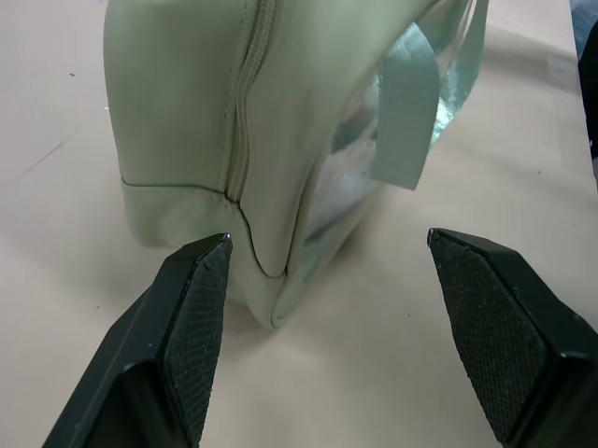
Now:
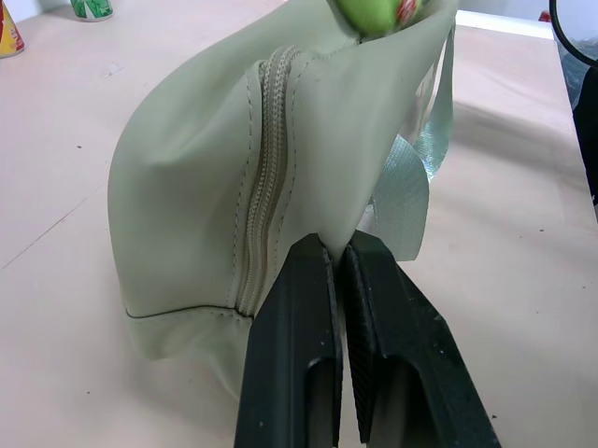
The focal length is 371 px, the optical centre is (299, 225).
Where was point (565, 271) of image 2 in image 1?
[559, 210]
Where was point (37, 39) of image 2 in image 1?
out of view
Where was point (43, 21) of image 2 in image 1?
out of view
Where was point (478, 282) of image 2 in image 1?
[476, 217]
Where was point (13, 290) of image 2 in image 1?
[14, 214]
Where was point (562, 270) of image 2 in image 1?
[556, 209]
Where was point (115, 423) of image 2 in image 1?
hidden
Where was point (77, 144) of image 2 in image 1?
[67, 70]
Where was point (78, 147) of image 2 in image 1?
[69, 73]
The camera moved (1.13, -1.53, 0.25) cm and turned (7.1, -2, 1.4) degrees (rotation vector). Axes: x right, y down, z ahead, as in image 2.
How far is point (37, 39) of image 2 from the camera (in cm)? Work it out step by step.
Match in image 1: out of view, so can't triangulate
Depth ~ 51.0 cm
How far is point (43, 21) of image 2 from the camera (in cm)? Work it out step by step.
Match in image 1: out of view, so can't triangulate
Depth ~ 55.6 cm
